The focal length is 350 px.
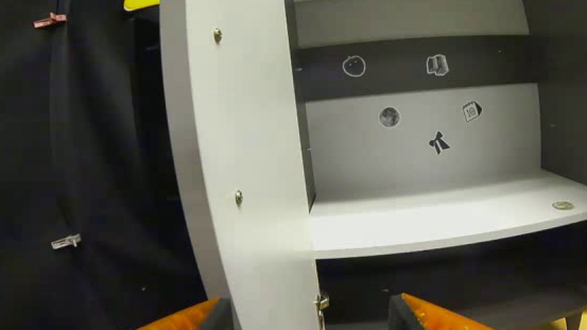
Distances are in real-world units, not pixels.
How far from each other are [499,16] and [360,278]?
2.201 feet

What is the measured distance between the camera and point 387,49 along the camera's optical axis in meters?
0.593

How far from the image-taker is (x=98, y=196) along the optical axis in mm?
860

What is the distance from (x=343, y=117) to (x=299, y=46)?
17.8 cm

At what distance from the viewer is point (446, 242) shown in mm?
387

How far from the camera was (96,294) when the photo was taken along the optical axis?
841mm

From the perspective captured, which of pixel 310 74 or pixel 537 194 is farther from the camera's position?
pixel 310 74

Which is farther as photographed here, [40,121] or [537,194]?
[40,121]

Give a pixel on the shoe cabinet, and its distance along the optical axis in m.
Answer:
(438, 225), 0.427 m

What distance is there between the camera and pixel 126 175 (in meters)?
0.877

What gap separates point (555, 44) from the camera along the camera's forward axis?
452 millimetres

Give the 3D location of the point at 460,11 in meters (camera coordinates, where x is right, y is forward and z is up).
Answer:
(0.332, 0.553, 0.346)

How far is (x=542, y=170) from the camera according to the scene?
57.2 centimetres

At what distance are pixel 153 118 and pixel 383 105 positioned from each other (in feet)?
2.052

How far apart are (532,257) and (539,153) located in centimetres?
25.1

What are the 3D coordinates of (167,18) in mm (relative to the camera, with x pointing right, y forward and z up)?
(-59, 135, 75)

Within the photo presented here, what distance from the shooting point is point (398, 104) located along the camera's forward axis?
2.009 feet

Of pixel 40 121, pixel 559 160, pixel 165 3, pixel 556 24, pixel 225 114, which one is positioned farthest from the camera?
pixel 40 121
